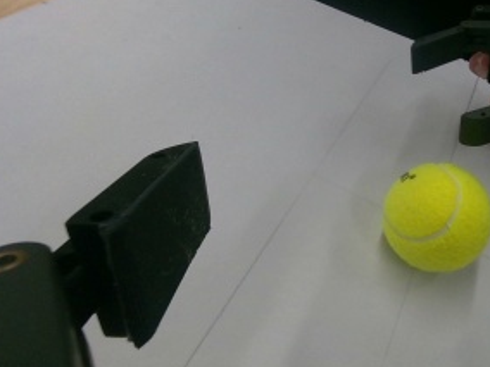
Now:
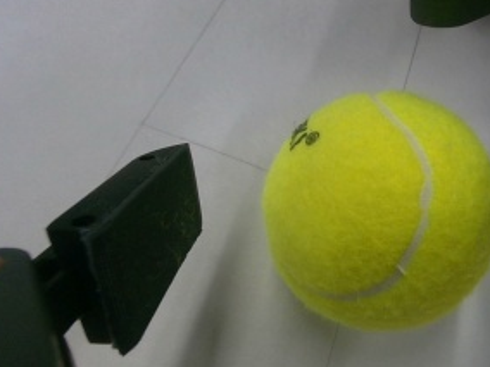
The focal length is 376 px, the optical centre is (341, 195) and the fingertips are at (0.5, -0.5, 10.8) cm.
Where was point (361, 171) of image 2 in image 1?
[433, 187]
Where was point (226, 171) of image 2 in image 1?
[354, 203]
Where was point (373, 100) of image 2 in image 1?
[438, 164]
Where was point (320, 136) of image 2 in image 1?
[416, 176]
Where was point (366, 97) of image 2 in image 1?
[434, 163]
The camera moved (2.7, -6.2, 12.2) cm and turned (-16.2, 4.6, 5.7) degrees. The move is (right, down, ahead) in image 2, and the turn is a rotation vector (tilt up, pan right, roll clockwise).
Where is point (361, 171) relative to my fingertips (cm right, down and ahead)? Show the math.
Match in image 1: (433, 187)
Lens distortion: small
Without the rotation = (433, 187) rotated by (16.2, -4.6, -5.7) degrees = (399, 70)
Disparity in y = 70 - 171 = -101 px
Pixels from centre = 70 - 195 = -125 px
Depth = (focal length * move down - pixels from centre * move ahead) / disparity = (376 * (-6.2) - (-125) * 12.2) / (-101) = (-2331.2 - (-1525)) / (-101) = -806.2 / (-101) = 8.0 cm
Right of the camera = (x - centre x) * depth / focal length = (361 - 341) * 8.0 / 376 = 0.4 cm
Down from the camera = (y - centre y) * depth / focal length = (171 - 195) * 8.0 / 376 = -0.5 cm
From the fingertips = (right, down, depth) - fingertips = (0.4, -0.5, 8.0) - (0.5, -0.5, 10.8) = (-0.1, 0.0, -2.8) cm
Between the fingers? maybe
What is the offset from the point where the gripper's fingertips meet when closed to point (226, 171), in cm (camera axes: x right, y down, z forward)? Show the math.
Match in image 1: (354, 203)
Lens distortion: small
Without the rotation = (354, 203) rotated by (16.2, -4.6, -5.7) degrees = (319, 95)
Disparity in x = 319 - 226 = 93 px
Pixels from centre = 319 - 341 = -22 px
Depth = (focal length * move right - pixels from centre * move ahead) / disparity = (376 * 2.7 - (-22) * 12.2) / 93 = (1015.2 - (-268.4)) / 93 = 1283.6 / 93 = 13.8 cm
Right of the camera = (x - centre x) * depth / focal length = (226 - 341) * 13.8 / 376 = -4.2 cm
Down from the camera = (y - centre y) * depth / focal length = (171 - 195) * 13.8 / 376 = -0.9 cm
From the fingertips = (right, down, depth) - fingertips = (-4.2, -0.9, 13.8) - (0.5, -0.5, 10.8) = (-4.7, -0.4, 3.0) cm
Between the fingers? no
